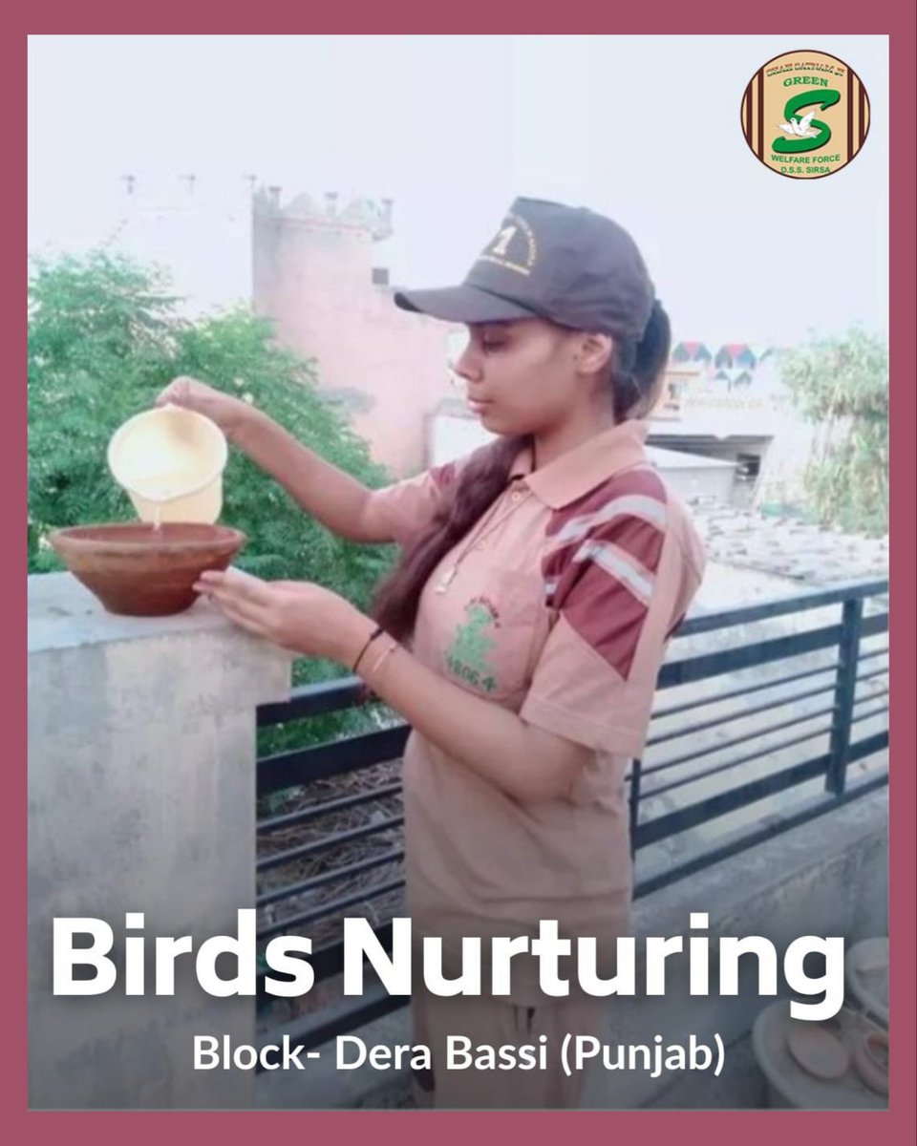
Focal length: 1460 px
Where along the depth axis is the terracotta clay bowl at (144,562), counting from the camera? approximately 55.1 in
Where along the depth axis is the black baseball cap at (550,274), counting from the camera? approximately 54.9 in
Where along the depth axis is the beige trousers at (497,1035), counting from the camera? approximately 61.5 in
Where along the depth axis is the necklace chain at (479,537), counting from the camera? approximately 59.8 in
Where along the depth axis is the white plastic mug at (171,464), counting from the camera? approximately 62.1 in
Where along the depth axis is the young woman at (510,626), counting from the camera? approximately 56.4 in
